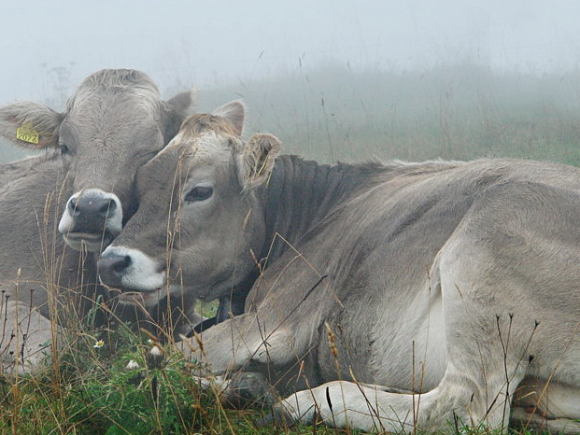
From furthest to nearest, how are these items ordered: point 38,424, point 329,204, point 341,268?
point 329,204 > point 341,268 > point 38,424

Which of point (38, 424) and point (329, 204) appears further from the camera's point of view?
point (329, 204)

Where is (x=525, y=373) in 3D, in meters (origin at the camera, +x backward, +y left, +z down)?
(-4.50, -1.16, 0.77)

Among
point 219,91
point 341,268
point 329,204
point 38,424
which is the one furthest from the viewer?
point 219,91

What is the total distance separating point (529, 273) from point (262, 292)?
1.99m

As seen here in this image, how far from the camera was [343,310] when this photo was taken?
18.0ft

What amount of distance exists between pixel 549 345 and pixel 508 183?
994mm

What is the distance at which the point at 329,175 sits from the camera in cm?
692

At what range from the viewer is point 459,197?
530 cm

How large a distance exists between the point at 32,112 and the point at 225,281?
96.8 inches

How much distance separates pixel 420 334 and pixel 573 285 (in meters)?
0.85

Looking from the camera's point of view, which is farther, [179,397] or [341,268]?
[341,268]

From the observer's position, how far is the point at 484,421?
13.8 feet

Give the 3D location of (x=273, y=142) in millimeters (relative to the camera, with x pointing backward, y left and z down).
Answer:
(-6277, 117, -520)

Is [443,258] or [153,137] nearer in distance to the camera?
[443,258]

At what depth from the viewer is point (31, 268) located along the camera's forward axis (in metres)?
6.72

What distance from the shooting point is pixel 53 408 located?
4379 mm

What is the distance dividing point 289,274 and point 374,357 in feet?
3.39

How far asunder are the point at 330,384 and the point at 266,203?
2.18 meters

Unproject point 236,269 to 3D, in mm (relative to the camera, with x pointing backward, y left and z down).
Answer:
(-6410, 377, 366)

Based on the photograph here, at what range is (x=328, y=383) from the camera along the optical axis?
5.01 meters

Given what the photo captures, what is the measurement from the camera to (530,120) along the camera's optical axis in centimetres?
1594

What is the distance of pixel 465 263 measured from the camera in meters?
4.74
